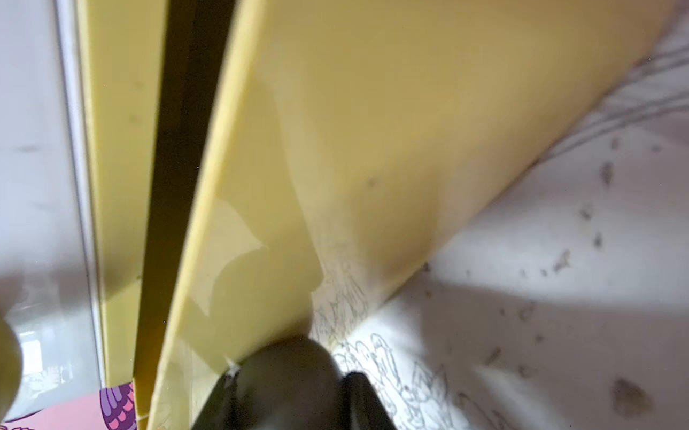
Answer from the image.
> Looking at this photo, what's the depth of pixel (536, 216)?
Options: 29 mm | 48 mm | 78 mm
78 mm
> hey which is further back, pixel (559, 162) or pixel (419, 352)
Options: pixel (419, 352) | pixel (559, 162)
pixel (419, 352)
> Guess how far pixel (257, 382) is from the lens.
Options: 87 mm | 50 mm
87 mm
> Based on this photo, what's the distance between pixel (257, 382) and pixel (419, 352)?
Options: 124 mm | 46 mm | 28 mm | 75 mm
46 mm
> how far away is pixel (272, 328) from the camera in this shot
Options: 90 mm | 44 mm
90 mm
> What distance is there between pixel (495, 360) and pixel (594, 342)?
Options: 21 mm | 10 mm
21 mm
